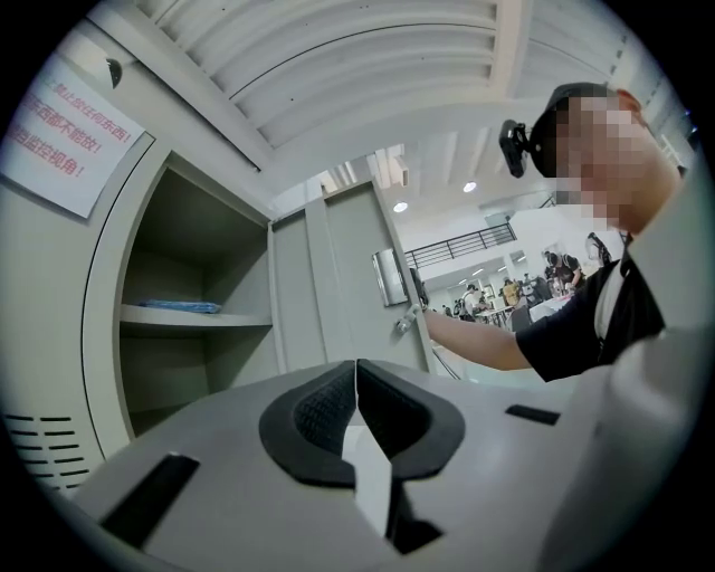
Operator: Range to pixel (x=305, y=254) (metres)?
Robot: 0.329 meters
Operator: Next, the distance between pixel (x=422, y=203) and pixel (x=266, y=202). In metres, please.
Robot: 5.899 meters
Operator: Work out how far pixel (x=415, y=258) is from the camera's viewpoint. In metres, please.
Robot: 6.380 meters
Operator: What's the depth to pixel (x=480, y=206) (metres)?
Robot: 5.492 meters
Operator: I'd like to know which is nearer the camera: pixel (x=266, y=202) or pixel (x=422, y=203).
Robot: pixel (x=266, y=202)
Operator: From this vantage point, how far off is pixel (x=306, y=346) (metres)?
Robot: 0.296 meters
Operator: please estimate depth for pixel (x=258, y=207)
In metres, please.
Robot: 0.317 meters
